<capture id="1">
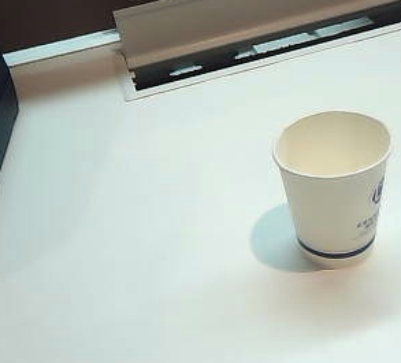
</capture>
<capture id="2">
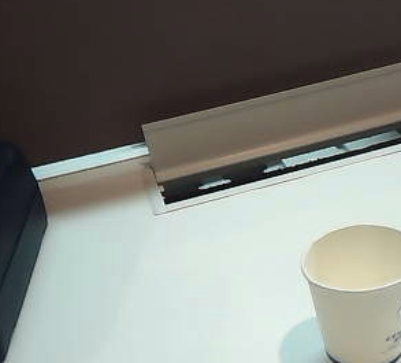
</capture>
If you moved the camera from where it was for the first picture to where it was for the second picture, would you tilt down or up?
up
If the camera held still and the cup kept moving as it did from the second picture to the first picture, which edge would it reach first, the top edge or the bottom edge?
the top edge
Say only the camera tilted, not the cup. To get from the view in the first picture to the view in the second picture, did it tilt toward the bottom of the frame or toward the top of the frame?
toward the top of the frame
